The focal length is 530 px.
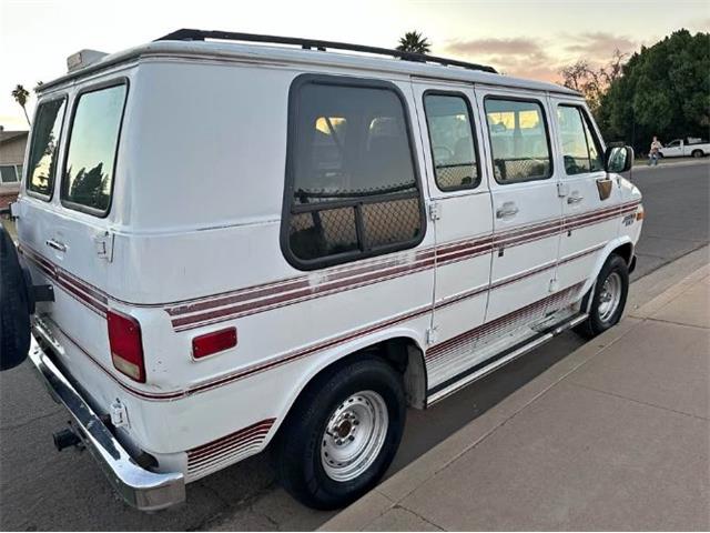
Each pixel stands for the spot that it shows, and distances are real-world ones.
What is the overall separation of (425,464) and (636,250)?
740 centimetres

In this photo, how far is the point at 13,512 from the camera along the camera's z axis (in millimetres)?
2879

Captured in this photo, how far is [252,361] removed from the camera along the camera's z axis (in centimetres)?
229

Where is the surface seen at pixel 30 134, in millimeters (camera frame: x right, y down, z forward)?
(-2183, -884, 3588)

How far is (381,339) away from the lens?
2.79m

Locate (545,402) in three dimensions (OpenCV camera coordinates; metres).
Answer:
(1.27, 0.91, 3.57)

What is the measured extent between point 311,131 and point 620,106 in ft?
169

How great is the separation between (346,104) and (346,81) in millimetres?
108

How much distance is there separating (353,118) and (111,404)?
69.6 inches

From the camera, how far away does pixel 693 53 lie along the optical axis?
1655 inches

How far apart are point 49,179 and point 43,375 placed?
3.67 ft

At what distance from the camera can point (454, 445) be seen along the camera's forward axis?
3086 mm

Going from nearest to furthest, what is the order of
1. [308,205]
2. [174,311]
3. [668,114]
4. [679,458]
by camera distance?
[174,311], [308,205], [679,458], [668,114]

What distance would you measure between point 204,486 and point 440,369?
1.57m

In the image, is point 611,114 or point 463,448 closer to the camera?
point 463,448

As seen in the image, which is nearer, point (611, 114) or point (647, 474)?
point (647, 474)

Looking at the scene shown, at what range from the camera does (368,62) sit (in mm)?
2668

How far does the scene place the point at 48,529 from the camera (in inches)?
108

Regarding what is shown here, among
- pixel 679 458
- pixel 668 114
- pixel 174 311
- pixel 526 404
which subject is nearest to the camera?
pixel 174 311

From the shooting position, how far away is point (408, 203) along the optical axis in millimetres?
2875

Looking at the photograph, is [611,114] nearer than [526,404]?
No

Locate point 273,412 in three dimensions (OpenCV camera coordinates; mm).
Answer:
(-374, 668, 2443)

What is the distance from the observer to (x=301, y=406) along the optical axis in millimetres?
2572
